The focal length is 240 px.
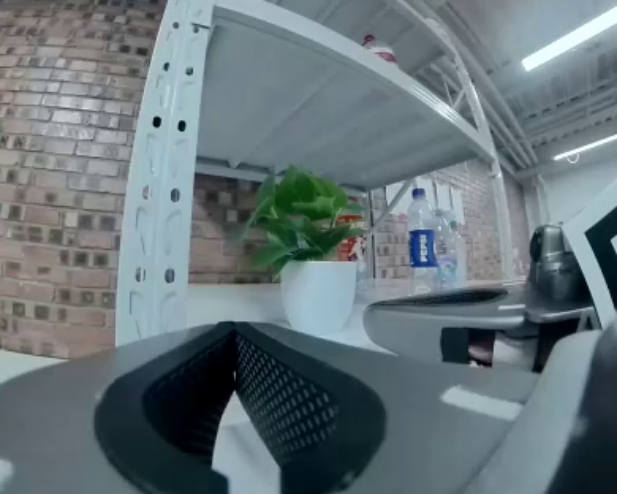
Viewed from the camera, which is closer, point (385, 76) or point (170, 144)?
point (170, 144)

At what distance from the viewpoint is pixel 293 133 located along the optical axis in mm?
584

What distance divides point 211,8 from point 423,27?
802mm

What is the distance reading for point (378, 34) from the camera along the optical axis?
0.674 m

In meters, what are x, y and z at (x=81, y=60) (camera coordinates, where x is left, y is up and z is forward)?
(0.795, 0.686, 0.446)

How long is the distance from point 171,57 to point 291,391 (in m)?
0.253

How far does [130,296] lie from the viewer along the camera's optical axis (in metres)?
0.131

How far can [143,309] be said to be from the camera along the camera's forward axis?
0.136m

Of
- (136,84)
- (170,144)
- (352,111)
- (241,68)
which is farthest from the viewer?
(136,84)

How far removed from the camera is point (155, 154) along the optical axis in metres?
0.142

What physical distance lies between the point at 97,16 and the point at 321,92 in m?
1.082

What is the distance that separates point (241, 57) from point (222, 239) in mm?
604

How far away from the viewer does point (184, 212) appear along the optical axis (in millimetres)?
155

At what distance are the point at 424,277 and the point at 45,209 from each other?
103.0 cm

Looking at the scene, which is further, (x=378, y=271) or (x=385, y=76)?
(x=378, y=271)

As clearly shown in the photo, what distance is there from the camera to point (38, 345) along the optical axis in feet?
1.351

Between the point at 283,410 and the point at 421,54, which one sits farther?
the point at 421,54

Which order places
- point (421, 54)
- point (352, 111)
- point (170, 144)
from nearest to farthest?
point (170, 144) < point (352, 111) < point (421, 54)

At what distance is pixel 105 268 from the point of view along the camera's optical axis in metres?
0.553

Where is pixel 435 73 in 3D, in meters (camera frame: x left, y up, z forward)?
(-1.029, 1.207, 1.497)

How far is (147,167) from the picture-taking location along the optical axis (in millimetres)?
139

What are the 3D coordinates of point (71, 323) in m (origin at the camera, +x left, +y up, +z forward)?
(0.677, -0.270, 0.484)

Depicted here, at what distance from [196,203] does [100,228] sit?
333 millimetres
